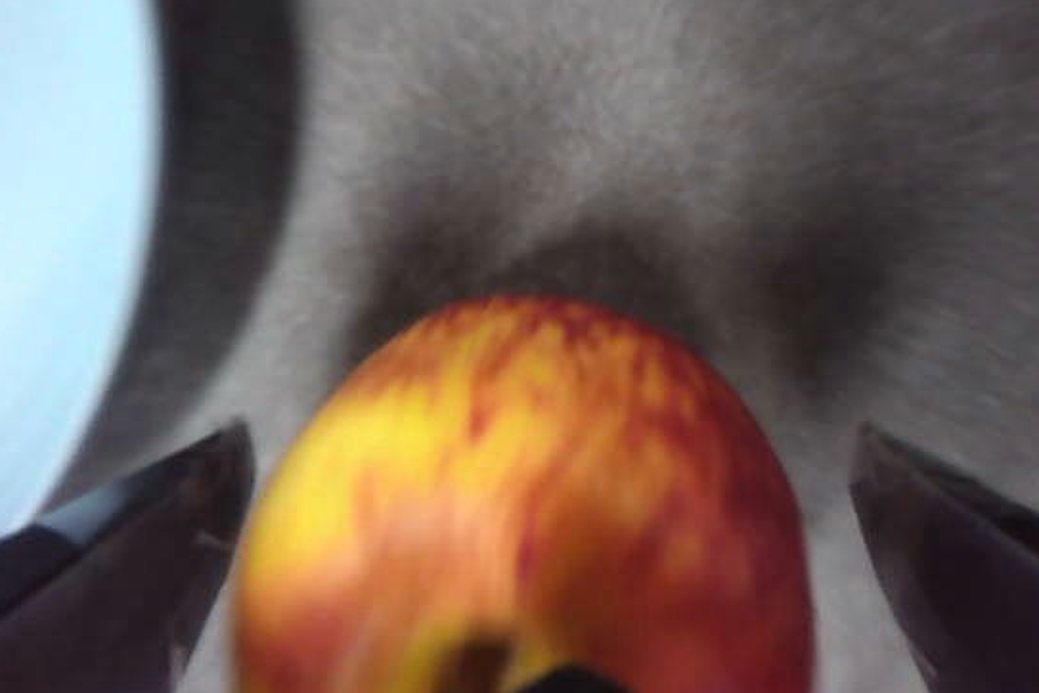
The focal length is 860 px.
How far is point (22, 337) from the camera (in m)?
0.148
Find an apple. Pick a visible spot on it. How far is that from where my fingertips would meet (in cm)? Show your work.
Where the fingertips would meet: pixel (556, 447), depth ≈ 13.4 cm
Apple: pixel (534, 492), depth ≈ 8.4 cm
Forward = object depth − fingertip depth = 8.4 − 13.4 = -5.0 cm
Right of the fingertips ≈ -0.2 cm
Down from the fingertips ≈ -0.5 cm
Total distance = √(forward² + right² + down²) = √((-5.0)² + (-0.2)² + (-0.5)²) = 5.0 cm
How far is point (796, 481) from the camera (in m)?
0.147
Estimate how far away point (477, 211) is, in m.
0.146
